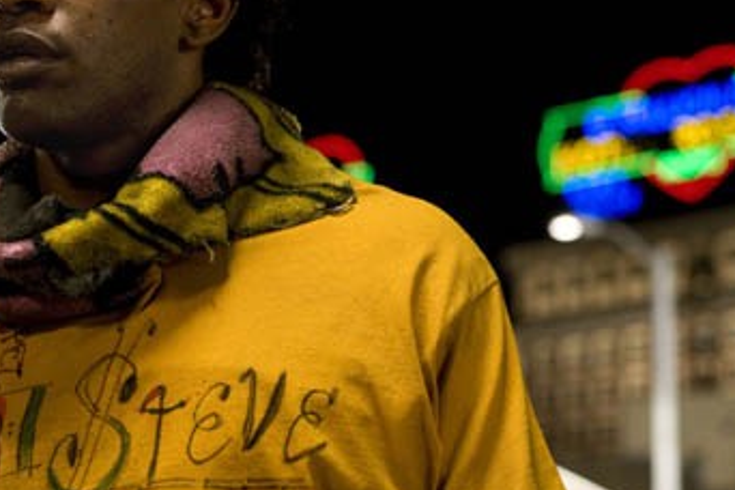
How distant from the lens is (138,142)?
2.62m

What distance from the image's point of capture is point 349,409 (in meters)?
2.35

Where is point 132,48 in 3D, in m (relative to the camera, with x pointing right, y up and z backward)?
(-0.28, 0.24, -2.56)

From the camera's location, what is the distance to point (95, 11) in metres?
2.53

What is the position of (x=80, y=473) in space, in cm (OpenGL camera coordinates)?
(-32, -25, -237)

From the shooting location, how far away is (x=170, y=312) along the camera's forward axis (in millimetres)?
2432

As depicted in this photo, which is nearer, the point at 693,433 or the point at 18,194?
the point at 18,194

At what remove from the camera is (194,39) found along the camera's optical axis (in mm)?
2660

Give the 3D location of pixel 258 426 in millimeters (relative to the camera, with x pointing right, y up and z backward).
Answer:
(-118, -197, -2321)

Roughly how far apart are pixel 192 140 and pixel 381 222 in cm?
24

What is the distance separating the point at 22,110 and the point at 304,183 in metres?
0.34

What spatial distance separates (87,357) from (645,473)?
2674 inches

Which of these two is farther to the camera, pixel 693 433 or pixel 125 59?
pixel 693 433

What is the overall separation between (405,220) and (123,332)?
0.36 meters

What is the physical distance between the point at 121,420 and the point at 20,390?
155 mm

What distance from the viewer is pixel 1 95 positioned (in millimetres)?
2550

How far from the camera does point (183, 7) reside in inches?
104

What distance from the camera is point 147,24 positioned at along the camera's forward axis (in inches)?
101

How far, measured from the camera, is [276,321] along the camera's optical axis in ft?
7.86

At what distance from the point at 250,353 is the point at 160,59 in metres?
0.43
